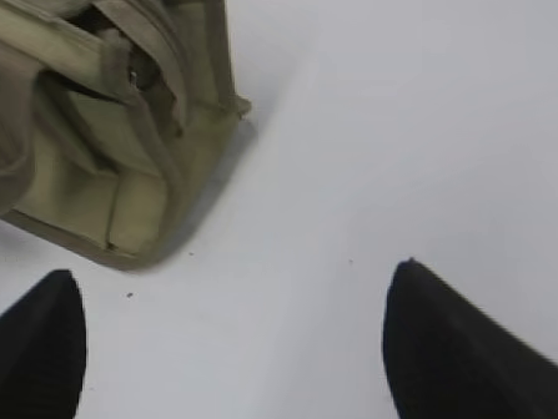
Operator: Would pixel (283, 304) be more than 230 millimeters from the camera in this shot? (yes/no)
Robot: Yes.
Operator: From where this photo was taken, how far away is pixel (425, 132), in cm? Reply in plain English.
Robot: From the lens, pixel (425, 132) is about 45.6 centimeters away.
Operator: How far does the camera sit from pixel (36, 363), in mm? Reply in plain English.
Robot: Measured from the camera, pixel (36, 363) is 94 millimeters away.
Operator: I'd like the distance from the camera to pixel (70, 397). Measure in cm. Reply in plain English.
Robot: In camera coordinates, pixel (70, 397) has a depth of 11.0 centimeters.
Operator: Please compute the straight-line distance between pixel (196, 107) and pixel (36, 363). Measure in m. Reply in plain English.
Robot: The real-world distance between pixel (196, 107) and pixel (36, 363) is approximately 0.306 meters.
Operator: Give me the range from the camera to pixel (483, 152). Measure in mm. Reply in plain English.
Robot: The estimated depth of pixel (483, 152) from the camera is 447 millimeters.
